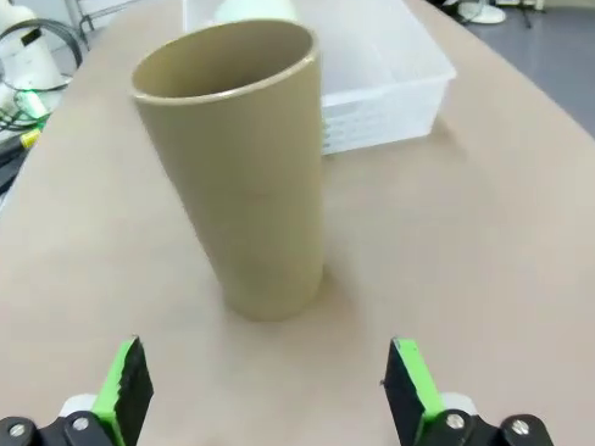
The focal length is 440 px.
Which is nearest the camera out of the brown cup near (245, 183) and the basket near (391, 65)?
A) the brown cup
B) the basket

A)

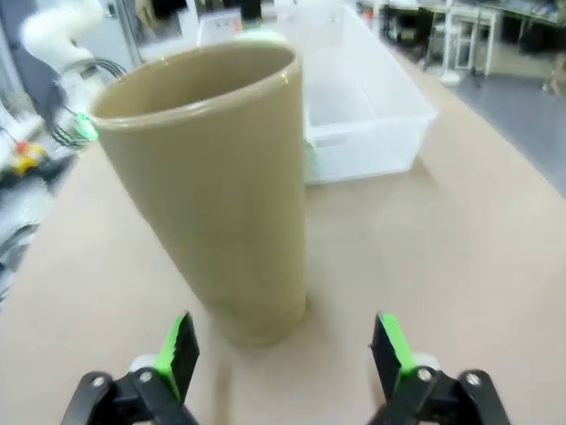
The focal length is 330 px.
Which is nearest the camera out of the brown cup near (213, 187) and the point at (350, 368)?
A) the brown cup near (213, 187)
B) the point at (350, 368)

A)

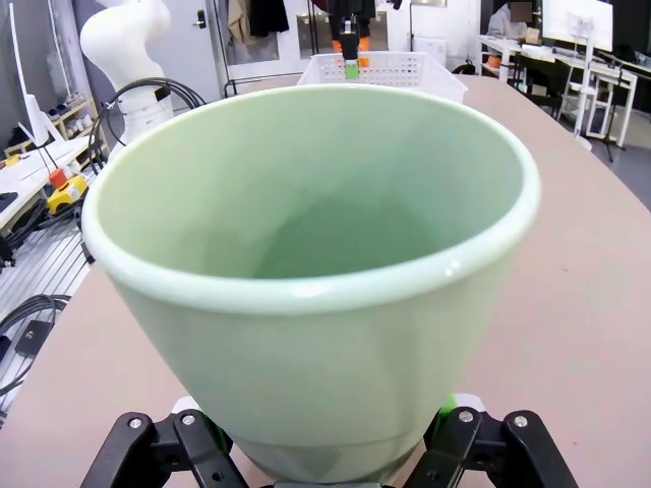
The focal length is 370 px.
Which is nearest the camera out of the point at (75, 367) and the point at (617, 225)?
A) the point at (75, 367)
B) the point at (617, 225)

A)

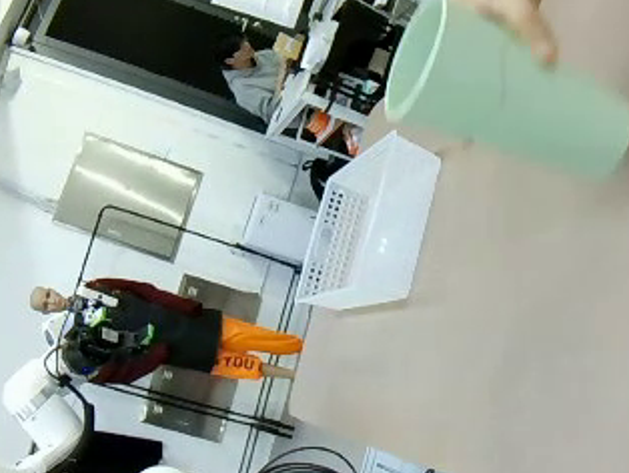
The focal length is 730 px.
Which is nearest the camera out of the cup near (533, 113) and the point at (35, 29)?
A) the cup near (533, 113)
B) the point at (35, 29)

A)

